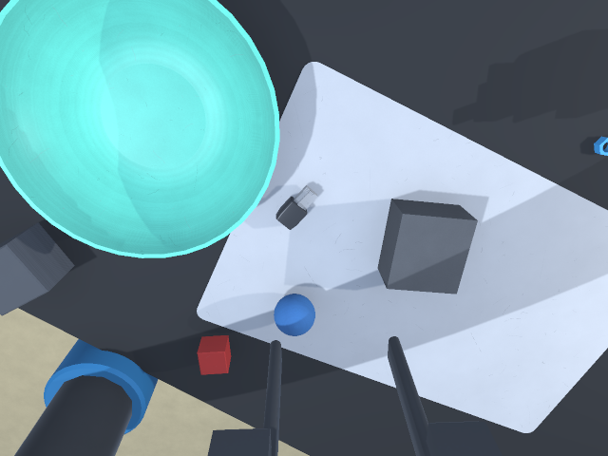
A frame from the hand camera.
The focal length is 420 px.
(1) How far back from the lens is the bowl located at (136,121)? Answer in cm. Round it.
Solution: About 30 centimetres
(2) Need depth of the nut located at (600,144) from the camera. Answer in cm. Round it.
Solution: About 32 centimetres
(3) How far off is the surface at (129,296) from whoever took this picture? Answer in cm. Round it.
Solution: About 36 centimetres
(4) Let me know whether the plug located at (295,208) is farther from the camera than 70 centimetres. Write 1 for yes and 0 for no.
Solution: 0
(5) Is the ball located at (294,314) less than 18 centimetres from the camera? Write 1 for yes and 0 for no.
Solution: 0
